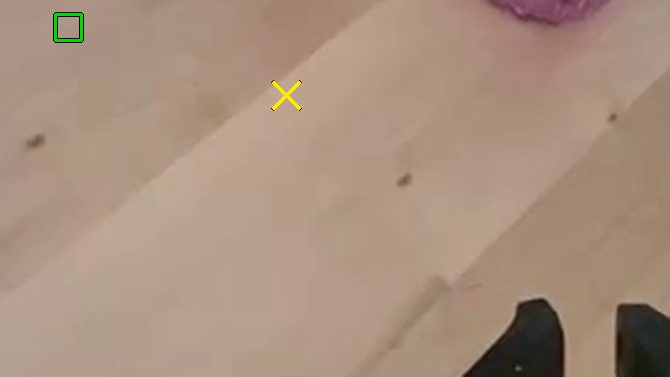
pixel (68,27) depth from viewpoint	29.1 cm
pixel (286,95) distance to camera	28.5 cm
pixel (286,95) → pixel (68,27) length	7.5 cm
